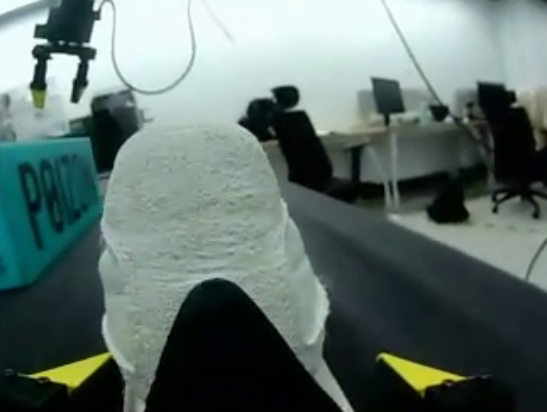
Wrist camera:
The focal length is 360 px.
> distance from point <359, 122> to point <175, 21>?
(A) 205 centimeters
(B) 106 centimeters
(A) 205 centimeters
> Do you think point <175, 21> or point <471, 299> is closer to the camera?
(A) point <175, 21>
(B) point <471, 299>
(B) point <471, 299>
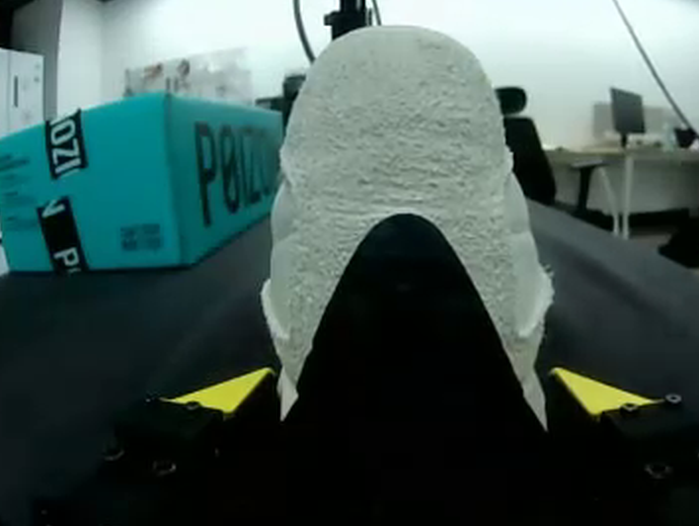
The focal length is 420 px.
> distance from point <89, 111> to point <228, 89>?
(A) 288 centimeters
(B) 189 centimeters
(A) 288 centimeters
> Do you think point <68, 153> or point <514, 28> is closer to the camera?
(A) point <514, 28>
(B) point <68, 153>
(B) point <68, 153>
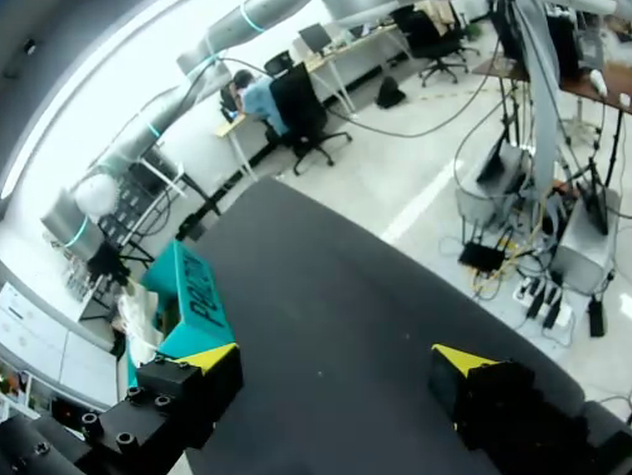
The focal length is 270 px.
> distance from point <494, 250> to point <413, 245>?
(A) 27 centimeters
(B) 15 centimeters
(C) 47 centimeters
(C) 47 centimeters
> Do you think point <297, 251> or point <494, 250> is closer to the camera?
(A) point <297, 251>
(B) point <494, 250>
(A) point <297, 251>
